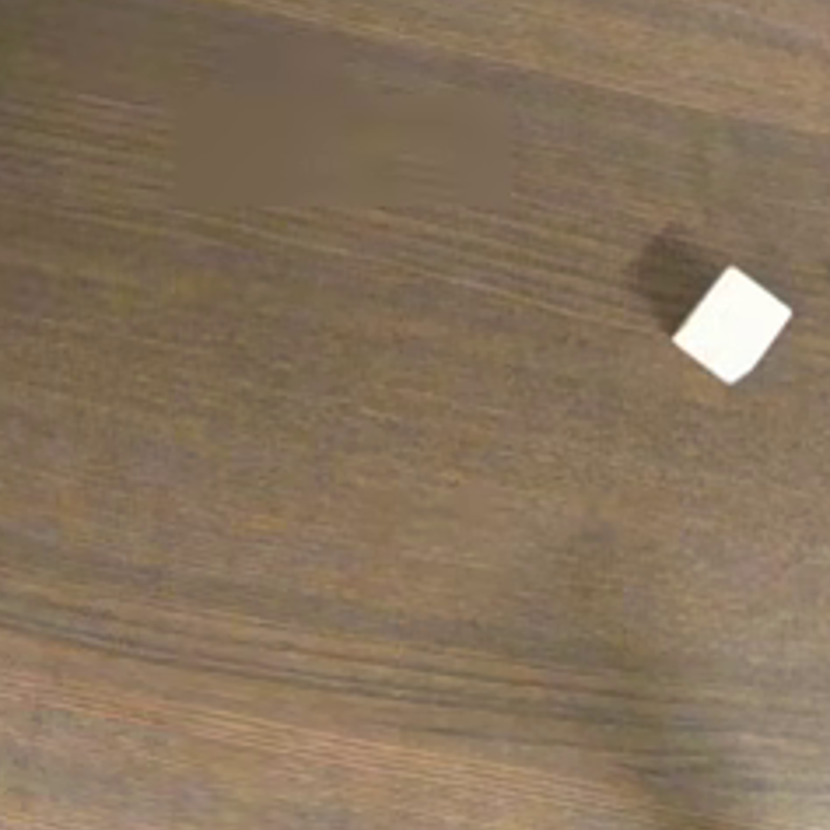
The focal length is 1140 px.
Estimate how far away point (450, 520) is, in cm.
44.5
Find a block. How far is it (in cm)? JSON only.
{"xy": [740, 316], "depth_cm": 44.2}
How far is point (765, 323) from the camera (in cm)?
44.3
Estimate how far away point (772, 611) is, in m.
0.45
